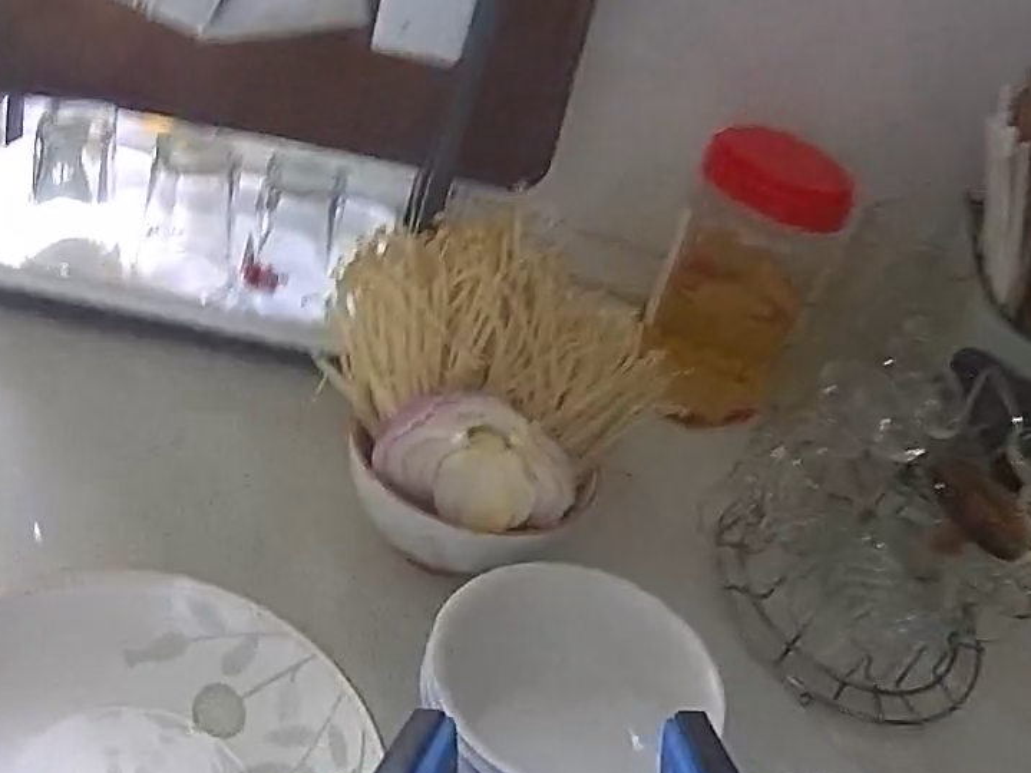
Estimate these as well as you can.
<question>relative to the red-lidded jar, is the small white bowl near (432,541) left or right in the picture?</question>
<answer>left</answer>
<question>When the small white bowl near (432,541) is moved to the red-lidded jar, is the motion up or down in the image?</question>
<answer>up</answer>
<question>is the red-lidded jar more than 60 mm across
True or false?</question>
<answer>true</answer>
